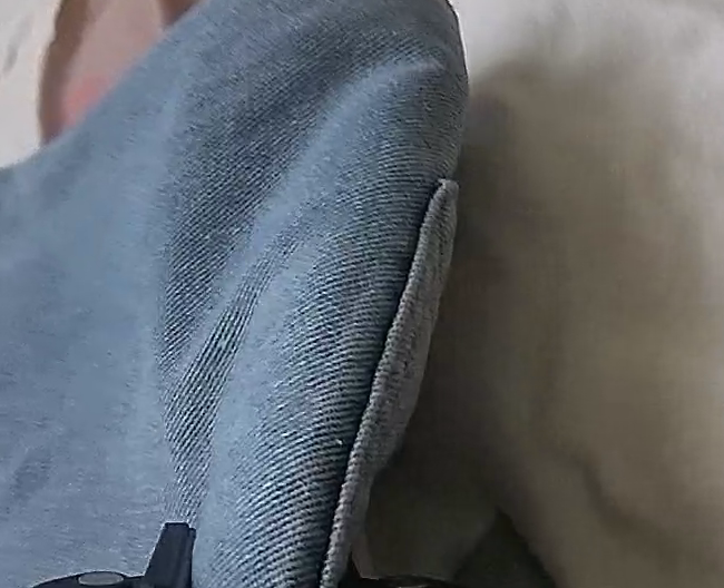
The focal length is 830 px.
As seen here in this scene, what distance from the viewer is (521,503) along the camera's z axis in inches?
6.74

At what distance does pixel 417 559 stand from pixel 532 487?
0.031 metres

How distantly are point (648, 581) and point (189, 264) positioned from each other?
10.6cm

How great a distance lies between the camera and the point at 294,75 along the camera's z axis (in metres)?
0.149

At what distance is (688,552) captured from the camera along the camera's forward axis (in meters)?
0.146

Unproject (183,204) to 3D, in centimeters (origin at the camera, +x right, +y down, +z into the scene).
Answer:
(-3.1, -1.6, 14.4)

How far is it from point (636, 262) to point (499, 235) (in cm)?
3.7

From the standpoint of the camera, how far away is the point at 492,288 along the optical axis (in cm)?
19.5

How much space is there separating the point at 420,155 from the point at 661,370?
0.074 meters

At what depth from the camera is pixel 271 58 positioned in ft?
0.493

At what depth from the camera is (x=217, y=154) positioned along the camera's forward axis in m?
0.146

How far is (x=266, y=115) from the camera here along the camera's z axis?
0.147 metres

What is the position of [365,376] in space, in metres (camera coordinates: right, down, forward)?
(0.001, 0.011, 0.112)

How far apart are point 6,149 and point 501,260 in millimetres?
282

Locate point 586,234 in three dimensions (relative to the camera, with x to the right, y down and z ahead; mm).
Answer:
(52, -14, 186)

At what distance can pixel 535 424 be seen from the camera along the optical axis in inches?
6.96

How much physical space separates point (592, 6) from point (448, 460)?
0.124m

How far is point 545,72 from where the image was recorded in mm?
209
